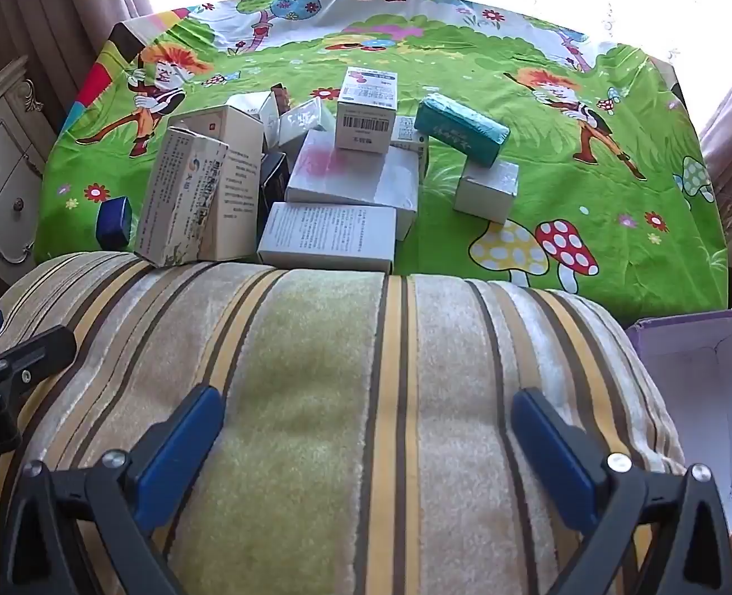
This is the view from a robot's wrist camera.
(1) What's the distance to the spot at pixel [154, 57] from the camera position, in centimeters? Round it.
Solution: Roughly 36cm.
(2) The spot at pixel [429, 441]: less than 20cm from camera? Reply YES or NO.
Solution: YES.
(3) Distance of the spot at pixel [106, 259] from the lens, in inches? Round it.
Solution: Roughly 7in.
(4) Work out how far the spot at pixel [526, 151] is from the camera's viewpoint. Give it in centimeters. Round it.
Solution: Roughly 30cm.
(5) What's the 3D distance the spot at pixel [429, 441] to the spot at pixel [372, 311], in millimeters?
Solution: Roughly 59mm.
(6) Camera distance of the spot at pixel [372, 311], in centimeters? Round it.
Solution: Roughly 14cm.
